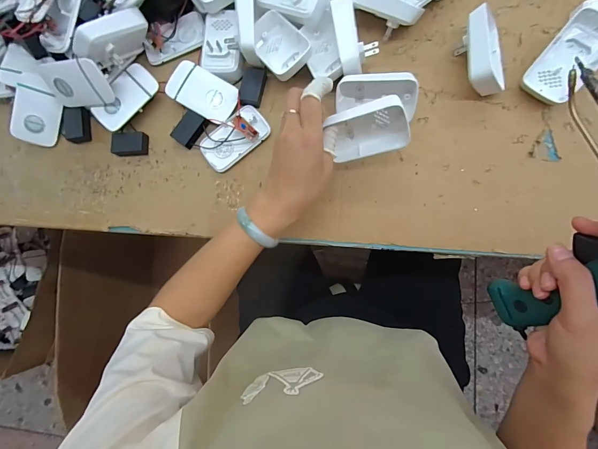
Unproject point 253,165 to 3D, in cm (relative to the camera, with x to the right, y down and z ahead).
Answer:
(-6.2, -8.1, 42.7)

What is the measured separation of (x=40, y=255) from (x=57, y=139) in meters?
0.739

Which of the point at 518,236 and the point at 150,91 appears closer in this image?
the point at 518,236

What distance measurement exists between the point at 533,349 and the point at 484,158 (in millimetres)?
225

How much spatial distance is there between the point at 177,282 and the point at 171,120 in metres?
0.240

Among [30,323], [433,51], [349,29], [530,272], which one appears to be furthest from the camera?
[30,323]

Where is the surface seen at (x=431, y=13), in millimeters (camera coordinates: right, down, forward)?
(181, -287, 422)

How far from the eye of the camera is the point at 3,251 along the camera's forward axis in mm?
1008

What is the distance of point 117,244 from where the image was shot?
104.6 centimetres

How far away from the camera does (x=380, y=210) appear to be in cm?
40.6

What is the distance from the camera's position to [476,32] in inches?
14.28

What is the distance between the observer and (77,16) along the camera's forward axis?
1.345 ft

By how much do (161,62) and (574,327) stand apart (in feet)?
1.872

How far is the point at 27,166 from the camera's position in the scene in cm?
47.8

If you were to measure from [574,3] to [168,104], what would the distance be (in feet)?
1.816

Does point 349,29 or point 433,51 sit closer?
point 349,29

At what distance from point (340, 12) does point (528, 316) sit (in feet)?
1.277

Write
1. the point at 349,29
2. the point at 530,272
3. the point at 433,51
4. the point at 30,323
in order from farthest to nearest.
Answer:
the point at 30,323, the point at 433,51, the point at 349,29, the point at 530,272

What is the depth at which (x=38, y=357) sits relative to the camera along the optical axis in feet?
2.990

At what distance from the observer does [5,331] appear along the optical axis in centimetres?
96.5

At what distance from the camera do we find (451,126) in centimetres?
39.8

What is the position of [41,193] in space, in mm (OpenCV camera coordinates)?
(-392, -48, 473)

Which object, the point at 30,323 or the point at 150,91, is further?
the point at 30,323
